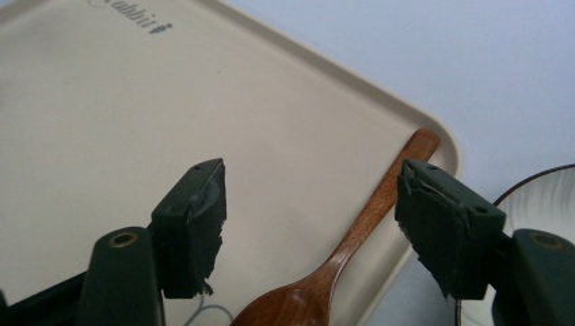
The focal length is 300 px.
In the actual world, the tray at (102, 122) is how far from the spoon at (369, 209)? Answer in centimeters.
18.8 centimeters
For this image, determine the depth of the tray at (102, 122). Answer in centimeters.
20.6 centimeters
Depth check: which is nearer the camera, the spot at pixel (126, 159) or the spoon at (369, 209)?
The spoon at (369, 209)
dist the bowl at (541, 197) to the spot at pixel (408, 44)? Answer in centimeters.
14.2 centimeters
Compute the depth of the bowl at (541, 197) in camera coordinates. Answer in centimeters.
14.4 centimeters
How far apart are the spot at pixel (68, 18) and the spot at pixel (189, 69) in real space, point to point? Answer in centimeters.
14.3 centimeters
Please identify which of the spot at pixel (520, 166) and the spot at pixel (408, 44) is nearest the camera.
The spot at pixel (520, 166)
